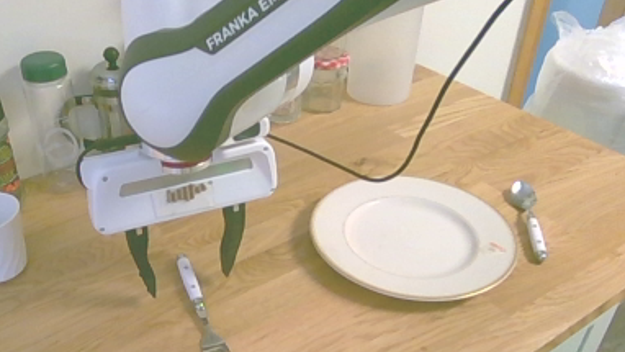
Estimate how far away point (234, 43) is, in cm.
41.6
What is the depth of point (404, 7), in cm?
38.5
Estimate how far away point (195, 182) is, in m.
0.657
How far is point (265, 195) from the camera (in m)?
0.697
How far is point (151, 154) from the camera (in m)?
0.617
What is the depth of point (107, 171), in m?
0.615
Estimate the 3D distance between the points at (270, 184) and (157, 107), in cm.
25.3
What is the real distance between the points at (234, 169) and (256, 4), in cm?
28.3
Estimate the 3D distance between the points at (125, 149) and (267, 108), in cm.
17.6
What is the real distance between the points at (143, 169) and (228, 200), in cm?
10.3
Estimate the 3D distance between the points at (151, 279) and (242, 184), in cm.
14.6
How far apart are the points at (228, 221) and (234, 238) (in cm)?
2.4
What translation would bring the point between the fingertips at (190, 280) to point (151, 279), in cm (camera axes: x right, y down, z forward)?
-4.1, -0.5, -3.5
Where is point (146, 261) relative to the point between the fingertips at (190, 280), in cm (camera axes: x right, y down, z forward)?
-4.4, -2.5, -5.0
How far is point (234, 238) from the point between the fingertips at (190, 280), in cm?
7.4
